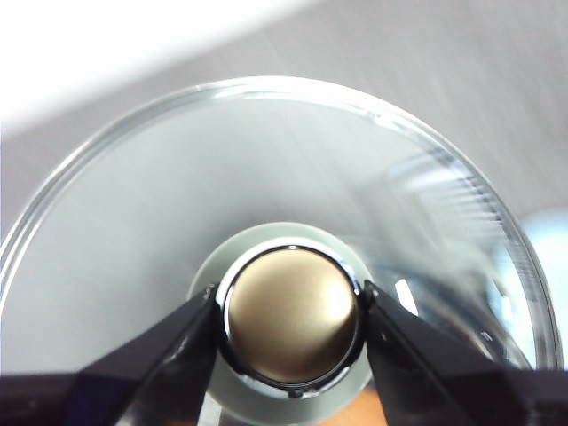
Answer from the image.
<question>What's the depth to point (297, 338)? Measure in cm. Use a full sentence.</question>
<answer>Point (297, 338) sits 11 centimetres from the camera.</answer>
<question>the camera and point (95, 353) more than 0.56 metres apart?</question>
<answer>No.</answer>
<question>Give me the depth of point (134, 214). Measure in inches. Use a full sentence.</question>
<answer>Point (134, 214) sits 18 inches from the camera.</answer>
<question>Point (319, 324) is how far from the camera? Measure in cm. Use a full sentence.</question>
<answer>The camera is separated from point (319, 324) by 11 centimetres.</answer>
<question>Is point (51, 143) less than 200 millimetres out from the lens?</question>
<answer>No.</answer>
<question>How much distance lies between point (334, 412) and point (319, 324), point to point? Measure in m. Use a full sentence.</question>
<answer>Measured point to point, point (334, 412) and point (319, 324) are 0.03 metres apart.</answer>
